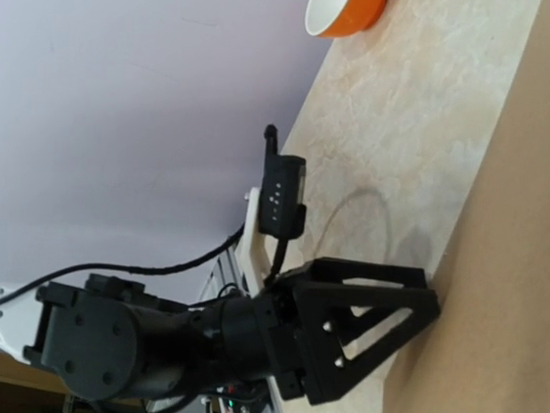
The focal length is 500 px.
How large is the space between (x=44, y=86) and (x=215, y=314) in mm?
447

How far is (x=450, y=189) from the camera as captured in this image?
13.95 inches

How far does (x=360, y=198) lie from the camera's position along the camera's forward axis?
46.3cm

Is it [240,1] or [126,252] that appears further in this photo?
[126,252]

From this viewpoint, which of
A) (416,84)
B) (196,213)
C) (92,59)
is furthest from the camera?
(196,213)

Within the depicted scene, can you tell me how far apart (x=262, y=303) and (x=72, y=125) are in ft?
1.559

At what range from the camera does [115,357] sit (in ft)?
0.827

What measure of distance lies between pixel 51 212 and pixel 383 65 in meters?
0.507

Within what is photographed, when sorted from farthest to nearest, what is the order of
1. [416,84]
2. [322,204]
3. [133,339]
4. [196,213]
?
[196,213], [322,204], [416,84], [133,339]

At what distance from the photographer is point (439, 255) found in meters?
0.345

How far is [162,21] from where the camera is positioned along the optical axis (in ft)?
1.977

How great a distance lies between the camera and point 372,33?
53.1cm

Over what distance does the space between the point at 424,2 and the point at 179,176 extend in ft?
1.372

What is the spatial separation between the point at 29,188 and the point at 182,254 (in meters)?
0.254

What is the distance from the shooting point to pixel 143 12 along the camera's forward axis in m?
0.591

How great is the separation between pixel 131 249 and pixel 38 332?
1.356 feet

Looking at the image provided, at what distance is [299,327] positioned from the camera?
0.268m

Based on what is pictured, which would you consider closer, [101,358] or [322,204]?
[101,358]

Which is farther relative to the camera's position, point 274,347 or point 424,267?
point 424,267

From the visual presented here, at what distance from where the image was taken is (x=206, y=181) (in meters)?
0.733

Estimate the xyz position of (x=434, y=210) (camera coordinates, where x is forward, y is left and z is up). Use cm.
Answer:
(36.5, -12.0, -0.3)

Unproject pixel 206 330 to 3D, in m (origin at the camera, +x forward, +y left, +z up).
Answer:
(0.316, 0.044, -0.080)

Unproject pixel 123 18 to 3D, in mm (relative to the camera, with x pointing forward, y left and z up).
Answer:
(589, 190, 236)
